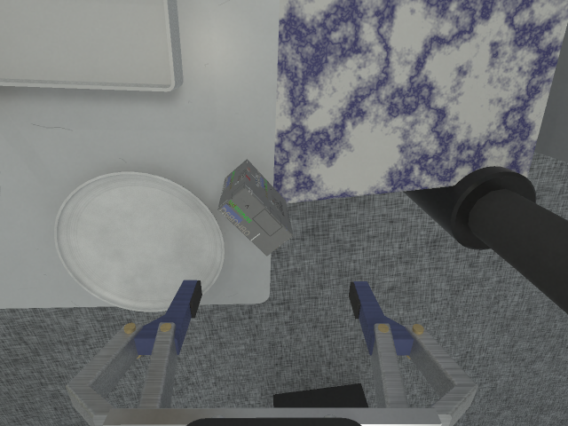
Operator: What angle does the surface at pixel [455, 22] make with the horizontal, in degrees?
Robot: 0 degrees
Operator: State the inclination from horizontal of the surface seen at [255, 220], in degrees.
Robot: 0 degrees
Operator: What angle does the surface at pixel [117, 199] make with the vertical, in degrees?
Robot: 90 degrees
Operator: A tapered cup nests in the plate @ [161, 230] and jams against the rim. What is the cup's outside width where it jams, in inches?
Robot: 6 in
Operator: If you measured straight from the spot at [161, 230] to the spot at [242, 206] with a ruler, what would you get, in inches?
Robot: 5 in
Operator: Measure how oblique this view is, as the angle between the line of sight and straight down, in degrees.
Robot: 26 degrees
